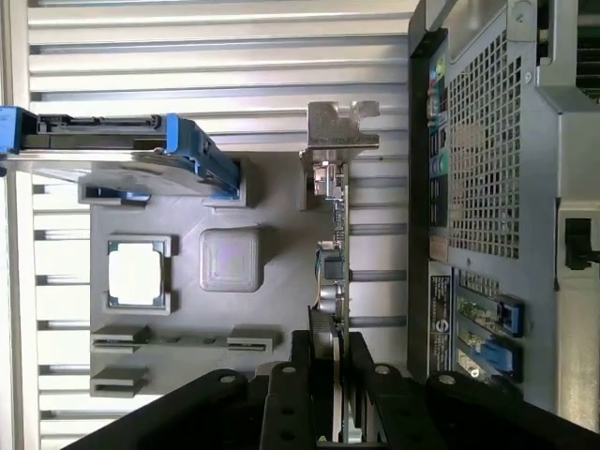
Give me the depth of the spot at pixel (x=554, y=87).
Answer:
15.3cm
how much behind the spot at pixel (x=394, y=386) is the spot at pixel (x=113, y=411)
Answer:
22.6cm
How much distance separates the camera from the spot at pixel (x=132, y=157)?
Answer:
16.5cm
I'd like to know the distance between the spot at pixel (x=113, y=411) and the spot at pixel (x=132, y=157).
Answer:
26.5cm
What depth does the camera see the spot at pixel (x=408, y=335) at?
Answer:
30.1cm
